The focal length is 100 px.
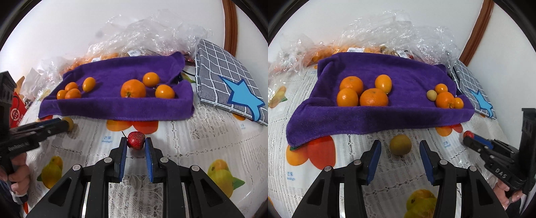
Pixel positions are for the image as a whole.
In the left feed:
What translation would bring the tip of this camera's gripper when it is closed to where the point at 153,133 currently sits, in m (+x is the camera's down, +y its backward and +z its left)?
(-0.009, -0.015, -0.024)

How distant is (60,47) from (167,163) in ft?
2.28

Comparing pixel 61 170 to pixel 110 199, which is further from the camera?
pixel 61 170

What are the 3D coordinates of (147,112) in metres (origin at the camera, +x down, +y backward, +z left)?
(-0.003, -0.146, -0.016)

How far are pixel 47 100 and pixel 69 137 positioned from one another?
12.8cm

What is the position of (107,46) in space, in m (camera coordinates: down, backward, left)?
(-0.282, -0.354, 0.120)

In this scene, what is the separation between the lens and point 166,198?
41mm

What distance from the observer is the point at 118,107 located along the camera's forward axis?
152 millimetres

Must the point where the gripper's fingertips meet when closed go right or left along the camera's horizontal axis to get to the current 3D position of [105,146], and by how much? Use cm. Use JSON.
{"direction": "left", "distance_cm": 4.5}

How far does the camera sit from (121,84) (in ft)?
0.77

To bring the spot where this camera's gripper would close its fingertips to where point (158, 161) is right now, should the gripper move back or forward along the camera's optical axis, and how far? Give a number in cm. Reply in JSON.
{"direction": "back", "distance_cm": 5.2}

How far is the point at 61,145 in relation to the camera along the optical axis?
0.471 feet

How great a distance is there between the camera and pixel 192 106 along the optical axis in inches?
6.35

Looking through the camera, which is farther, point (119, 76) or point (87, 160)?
point (119, 76)

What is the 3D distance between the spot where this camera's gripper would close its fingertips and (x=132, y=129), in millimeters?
28

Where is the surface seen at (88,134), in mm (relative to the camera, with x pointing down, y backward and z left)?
(34, -156, 79)

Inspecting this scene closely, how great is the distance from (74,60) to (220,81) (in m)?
0.55

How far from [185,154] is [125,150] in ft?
0.26

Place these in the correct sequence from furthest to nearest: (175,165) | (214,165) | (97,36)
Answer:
(97,36)
(214,165)
(175,165)

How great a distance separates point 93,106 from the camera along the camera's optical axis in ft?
0.52

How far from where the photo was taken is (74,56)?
1.391ft

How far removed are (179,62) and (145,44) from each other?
0.479ft

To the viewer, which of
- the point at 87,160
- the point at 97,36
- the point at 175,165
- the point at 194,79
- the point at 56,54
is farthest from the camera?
the point at 56,54

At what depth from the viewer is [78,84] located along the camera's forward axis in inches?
10.80

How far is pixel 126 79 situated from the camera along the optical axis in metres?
0.25

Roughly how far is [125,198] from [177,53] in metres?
0.35
